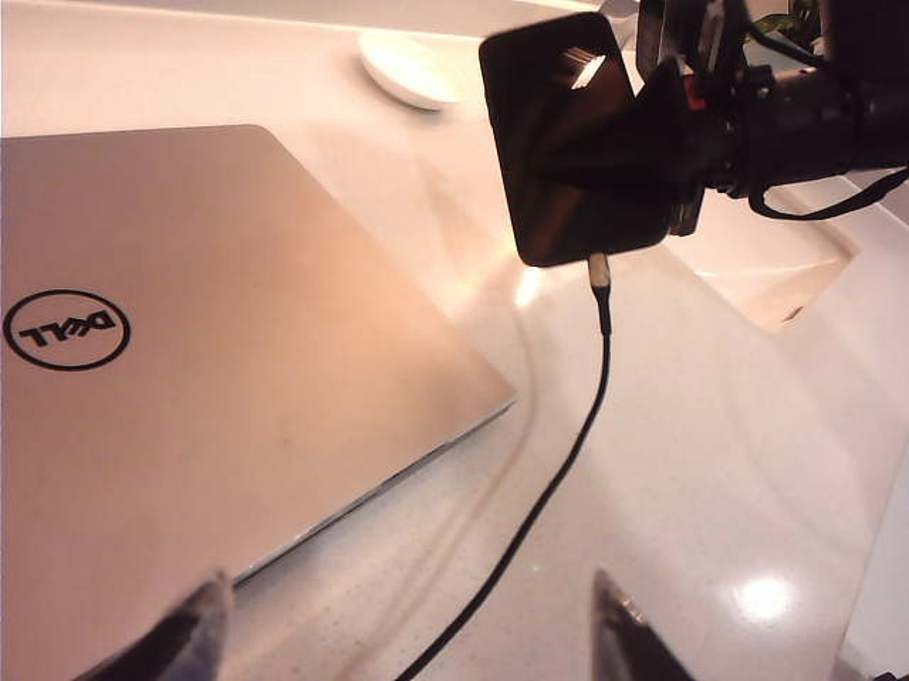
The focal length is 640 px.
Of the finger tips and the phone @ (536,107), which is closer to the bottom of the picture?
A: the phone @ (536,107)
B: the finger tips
B
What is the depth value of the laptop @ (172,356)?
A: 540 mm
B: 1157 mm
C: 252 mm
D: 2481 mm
C
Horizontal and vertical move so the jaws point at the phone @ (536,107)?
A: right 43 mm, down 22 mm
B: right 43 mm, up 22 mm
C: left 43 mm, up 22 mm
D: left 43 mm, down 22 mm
B
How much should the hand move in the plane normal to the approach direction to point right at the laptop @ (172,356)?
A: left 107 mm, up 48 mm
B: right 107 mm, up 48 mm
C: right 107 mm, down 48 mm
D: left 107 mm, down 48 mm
D
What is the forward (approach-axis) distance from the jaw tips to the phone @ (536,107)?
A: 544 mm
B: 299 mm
B
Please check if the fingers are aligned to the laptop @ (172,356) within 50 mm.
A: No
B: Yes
A
